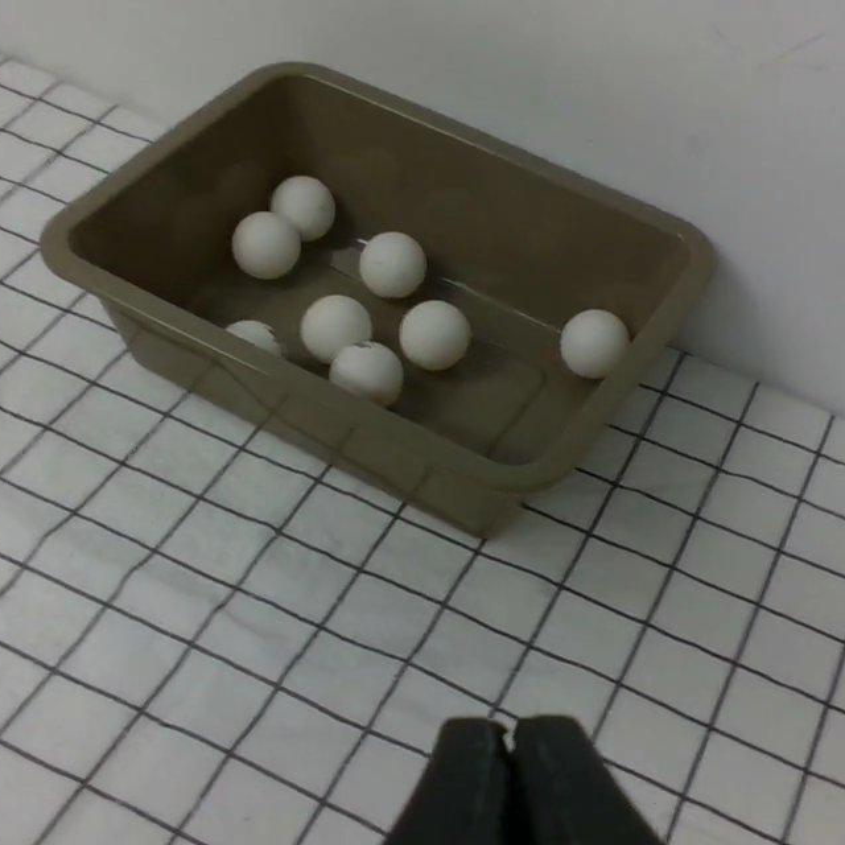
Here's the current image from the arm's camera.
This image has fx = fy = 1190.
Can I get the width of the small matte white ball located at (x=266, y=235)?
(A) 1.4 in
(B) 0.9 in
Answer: (A)
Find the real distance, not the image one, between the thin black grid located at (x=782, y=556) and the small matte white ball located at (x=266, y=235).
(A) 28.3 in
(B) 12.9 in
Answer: (B)
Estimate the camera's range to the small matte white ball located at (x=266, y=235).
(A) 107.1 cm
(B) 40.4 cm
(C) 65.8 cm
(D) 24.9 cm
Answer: (C)
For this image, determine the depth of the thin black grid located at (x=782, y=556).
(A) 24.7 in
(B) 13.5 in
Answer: (A)
